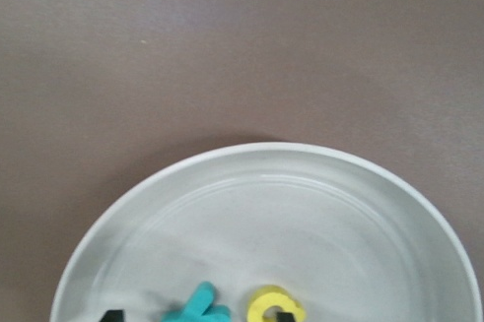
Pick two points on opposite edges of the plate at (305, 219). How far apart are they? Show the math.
True size ≈ 18.3 cm
Opposite edges: (55, 295), (472, 272)
Size in pixels = √((472 - 55)² + (295 - 272)²) = 418 px
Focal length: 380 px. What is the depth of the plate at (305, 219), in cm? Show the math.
Depth = focal length · true size / size in pixels = 380 · 18.3 / 418 = 16.6 cm
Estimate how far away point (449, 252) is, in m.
0.168
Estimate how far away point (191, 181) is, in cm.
16.7
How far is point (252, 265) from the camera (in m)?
0.187
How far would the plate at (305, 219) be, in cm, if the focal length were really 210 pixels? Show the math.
Depth = focal length · true size / size in pixels = 210 · 18.3 / 418 = 9.2 cm
